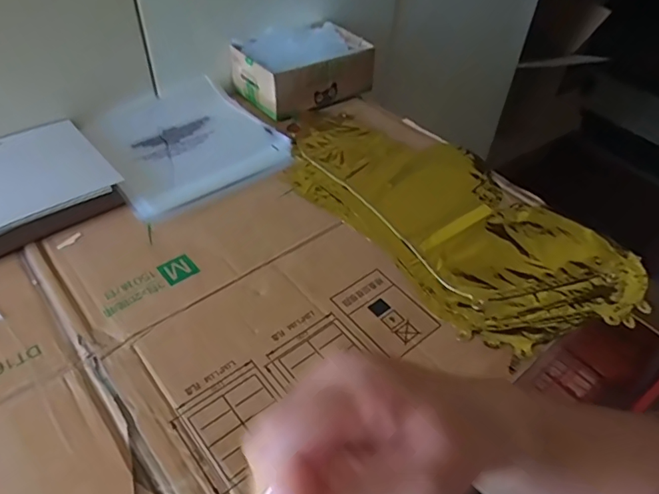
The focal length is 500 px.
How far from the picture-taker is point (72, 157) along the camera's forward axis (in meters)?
0.587

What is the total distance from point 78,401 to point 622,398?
91.0 centimetres

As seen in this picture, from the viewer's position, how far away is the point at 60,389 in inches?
16.33

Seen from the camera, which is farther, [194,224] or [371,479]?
[194,224]

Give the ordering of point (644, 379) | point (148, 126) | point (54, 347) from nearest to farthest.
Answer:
point (54, 347)
point (148, 126)
point (644, 379)

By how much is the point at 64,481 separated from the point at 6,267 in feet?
0.828

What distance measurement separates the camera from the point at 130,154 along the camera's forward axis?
0.637 m

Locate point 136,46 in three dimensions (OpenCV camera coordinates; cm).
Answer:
(-28.0, -29.1, 72.4)

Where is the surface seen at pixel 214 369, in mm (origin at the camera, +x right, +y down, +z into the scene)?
(-100, 106, 434)

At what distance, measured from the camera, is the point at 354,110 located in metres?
0.767

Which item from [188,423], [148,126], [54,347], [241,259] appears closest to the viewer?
[188,423]

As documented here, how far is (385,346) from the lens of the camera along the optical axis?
46.2 centimetres

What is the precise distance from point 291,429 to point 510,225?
1.626 ft

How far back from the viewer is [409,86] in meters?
1.119

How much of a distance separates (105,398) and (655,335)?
852mm

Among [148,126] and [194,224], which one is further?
[148,126]

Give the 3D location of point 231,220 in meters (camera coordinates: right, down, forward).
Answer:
(-0.112, -0.031, 0.567)

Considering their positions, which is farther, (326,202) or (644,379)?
(644,379)

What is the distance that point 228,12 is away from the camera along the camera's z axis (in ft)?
2.831

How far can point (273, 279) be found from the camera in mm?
507

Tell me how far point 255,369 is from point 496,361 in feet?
0.716

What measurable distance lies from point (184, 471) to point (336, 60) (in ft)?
1.957

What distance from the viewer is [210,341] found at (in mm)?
453
